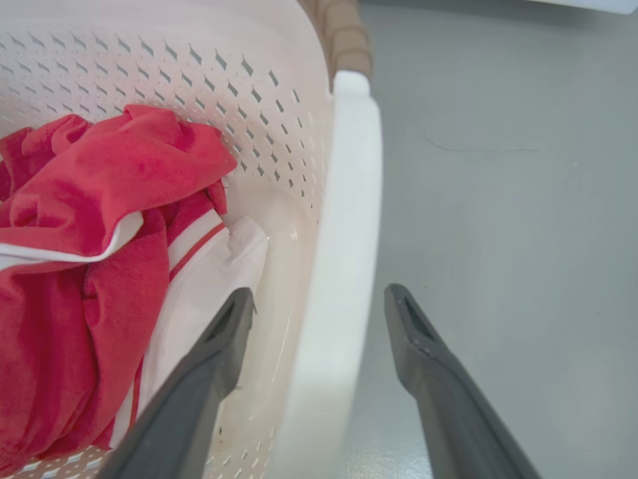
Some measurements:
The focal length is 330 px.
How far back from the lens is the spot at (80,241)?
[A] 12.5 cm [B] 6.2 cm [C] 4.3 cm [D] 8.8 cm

[A] 12.5 cm

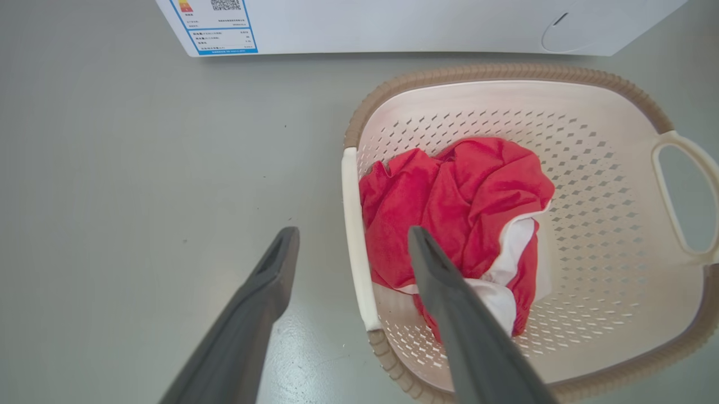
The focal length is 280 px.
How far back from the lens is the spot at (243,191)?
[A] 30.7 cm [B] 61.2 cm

[A] 30.7 cm

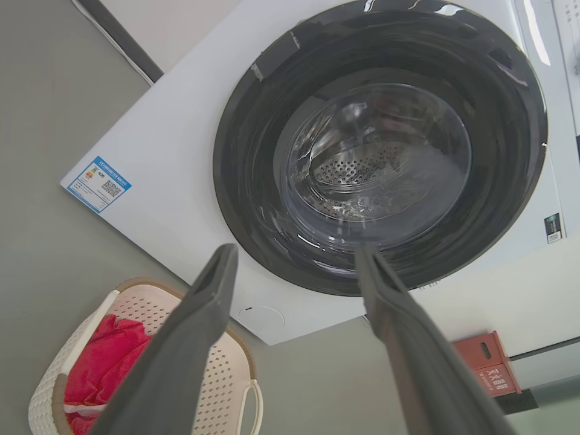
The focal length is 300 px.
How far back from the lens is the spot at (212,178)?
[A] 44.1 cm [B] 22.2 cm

[A] 44.1 cm

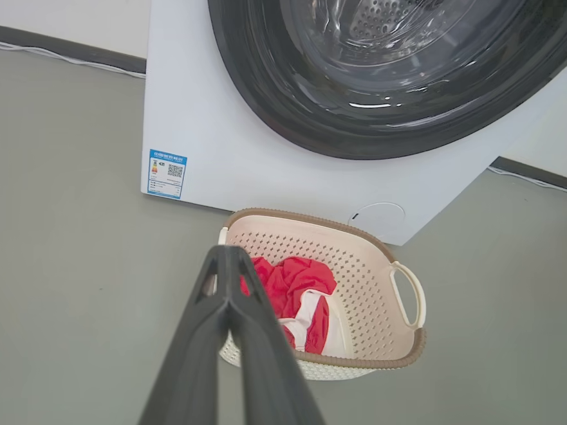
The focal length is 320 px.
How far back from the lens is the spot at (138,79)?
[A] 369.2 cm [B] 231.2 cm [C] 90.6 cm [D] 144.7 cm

[C] 90.6 cm

